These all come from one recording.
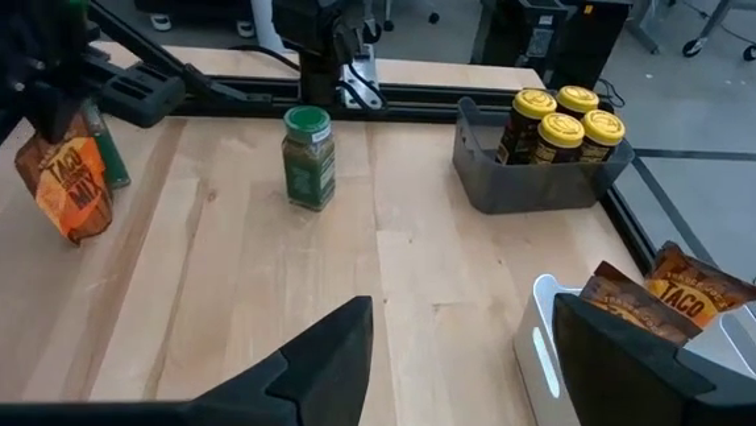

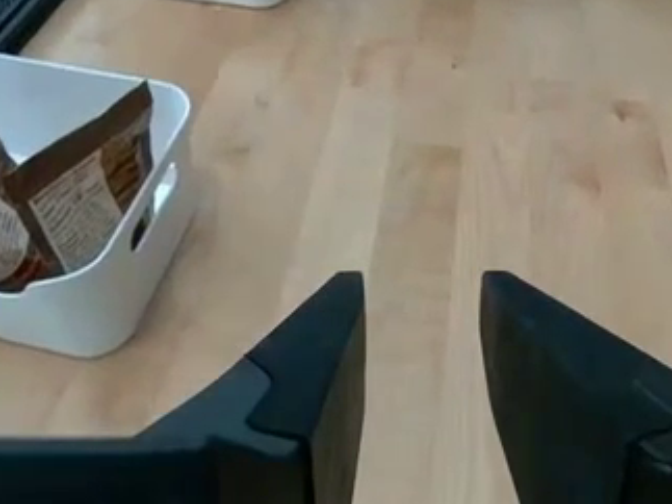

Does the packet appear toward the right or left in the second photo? left
